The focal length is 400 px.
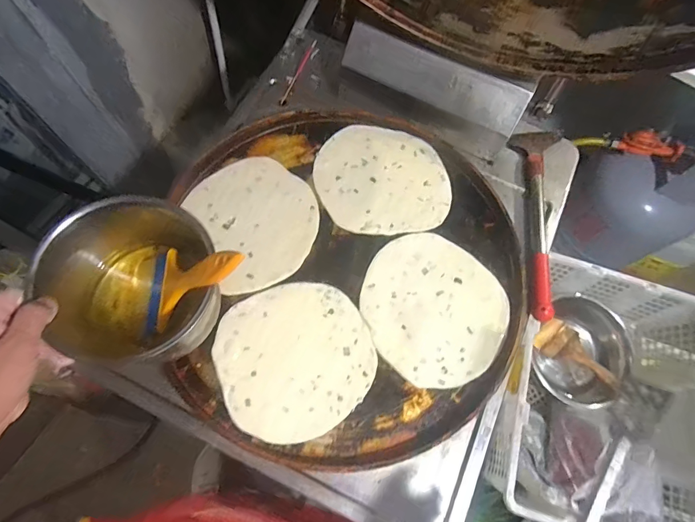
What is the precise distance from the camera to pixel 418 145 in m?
0.705

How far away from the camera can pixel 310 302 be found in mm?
612

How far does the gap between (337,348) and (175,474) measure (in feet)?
2.541

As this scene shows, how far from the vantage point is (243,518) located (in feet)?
1.431

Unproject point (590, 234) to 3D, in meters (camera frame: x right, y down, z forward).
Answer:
(0.604, -0.066, 1.005)

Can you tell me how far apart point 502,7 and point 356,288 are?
42.2 cm

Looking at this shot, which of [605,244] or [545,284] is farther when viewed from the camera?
[605,244]

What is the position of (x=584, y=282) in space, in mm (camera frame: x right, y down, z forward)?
(472, 44, 803)

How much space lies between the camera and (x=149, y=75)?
1.047 metres

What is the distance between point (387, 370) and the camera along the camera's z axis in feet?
1.906

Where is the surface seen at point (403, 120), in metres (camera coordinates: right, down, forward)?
(0.100, -0.249, 0.718)

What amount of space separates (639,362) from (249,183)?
854 millimetres

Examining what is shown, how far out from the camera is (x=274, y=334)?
23.29 inches

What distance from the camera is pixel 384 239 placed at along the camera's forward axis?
2.152 ft

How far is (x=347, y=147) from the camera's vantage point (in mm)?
701

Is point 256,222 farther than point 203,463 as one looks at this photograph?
No

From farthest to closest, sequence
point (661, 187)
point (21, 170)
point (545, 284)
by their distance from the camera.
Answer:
point (21, 170)
point (661, 187)
point (545, 284)

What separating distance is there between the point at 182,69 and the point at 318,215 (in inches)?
29.82

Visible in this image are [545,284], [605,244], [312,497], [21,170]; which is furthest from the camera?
[21,170]

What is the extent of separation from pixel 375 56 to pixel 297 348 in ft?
1.673

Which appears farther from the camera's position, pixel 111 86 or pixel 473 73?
pixel 111 86

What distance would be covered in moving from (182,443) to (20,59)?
0.967 meters

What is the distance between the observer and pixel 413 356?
590 mm
